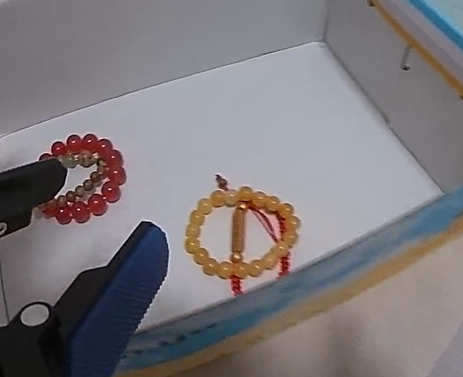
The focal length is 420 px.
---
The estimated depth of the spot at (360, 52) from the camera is 12.6 inches.
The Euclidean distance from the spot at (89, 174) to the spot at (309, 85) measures 7.7 inches.
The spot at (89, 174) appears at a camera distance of 12.0 inches.
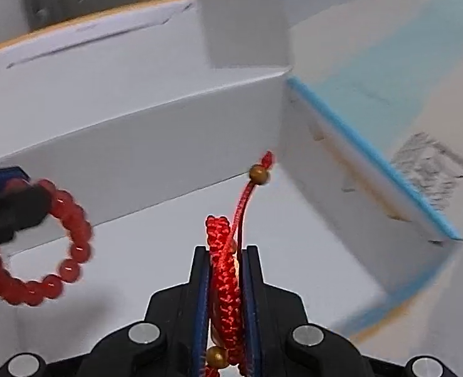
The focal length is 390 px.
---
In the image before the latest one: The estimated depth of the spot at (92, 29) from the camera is 11.3 inches.
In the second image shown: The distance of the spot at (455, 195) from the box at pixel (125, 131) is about 15.4 inches.
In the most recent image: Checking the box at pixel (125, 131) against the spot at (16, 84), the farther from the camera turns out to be the spot at (16, 84).
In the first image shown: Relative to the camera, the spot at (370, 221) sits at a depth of 11.0 inches.
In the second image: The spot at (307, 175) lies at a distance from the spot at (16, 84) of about 15.7 inches.
